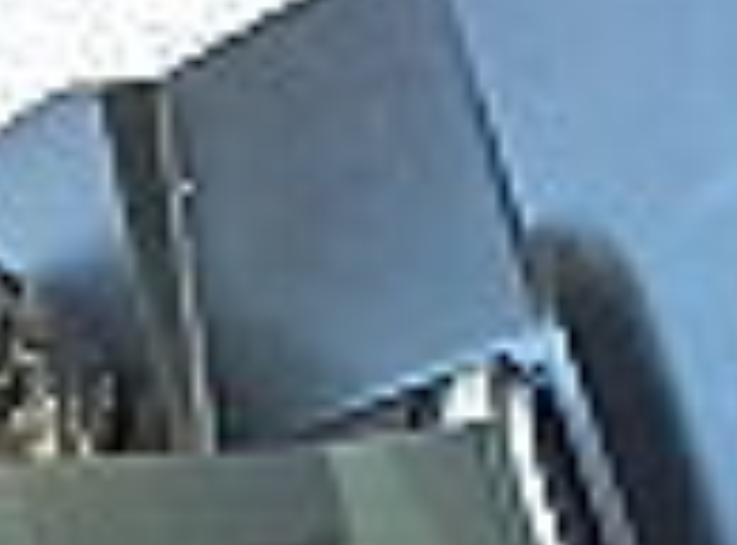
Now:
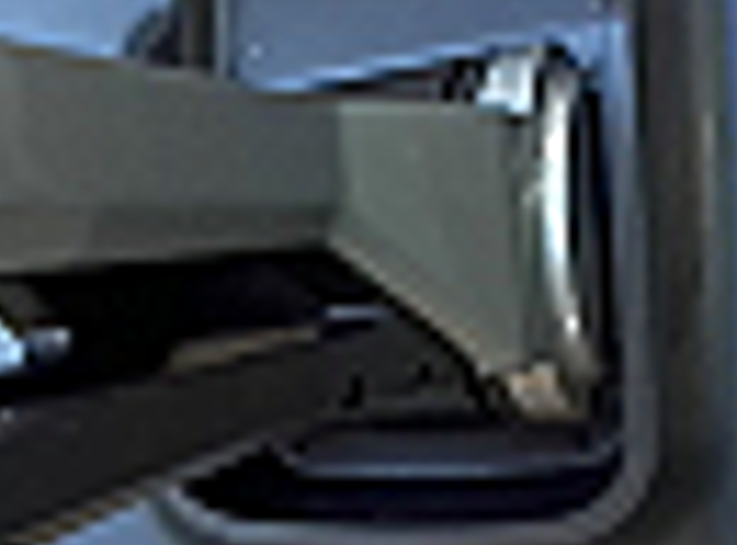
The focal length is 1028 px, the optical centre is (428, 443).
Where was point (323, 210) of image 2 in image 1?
[328, 542]
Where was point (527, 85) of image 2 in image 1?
[483, 397]
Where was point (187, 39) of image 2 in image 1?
[174, 419]
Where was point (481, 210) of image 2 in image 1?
[470, 513]
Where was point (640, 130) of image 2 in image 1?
[595, 415]
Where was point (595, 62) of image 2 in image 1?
[538, 366]
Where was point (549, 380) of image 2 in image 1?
out of view
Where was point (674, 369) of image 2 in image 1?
out of view
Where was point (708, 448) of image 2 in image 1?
out of view
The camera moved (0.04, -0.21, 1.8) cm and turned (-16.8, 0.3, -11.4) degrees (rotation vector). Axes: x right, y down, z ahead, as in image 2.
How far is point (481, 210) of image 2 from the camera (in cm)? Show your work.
Match in image 1: (470, 513)
Lens distortion: small
Corrected for the turn = (470, 513) rotated by (16.8, -0.3, 11.4) degrees = (481, 216)
Disparity in y = 216 - 210 = 6 px, too small to triangulate
Estimated depth ≈ 29.3 cm
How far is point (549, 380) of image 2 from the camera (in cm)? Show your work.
Match in image 1: out of view, so can't triangulate
Estimated depth ≈ 33.1 cm
